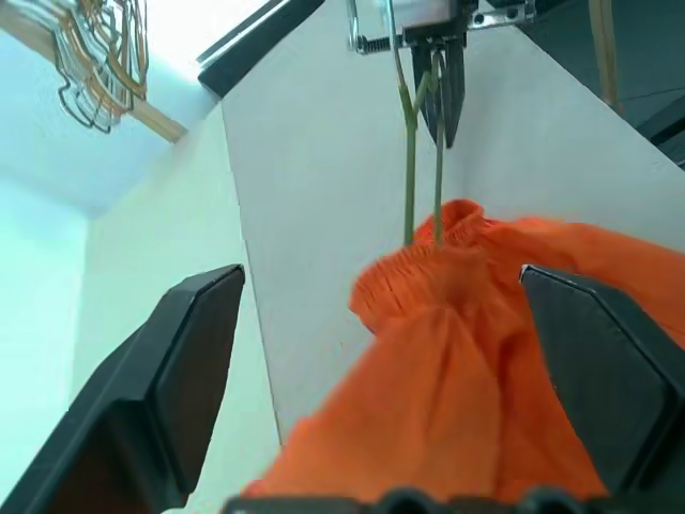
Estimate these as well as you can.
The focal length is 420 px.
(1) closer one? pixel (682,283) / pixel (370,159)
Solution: pixel (682,283)
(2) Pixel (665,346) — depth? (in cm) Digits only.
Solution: 6.6
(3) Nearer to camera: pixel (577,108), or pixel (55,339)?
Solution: pixel (577,108)
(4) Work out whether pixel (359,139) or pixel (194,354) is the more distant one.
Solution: pixel (359,139)
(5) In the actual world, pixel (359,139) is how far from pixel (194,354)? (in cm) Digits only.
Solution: 43.3
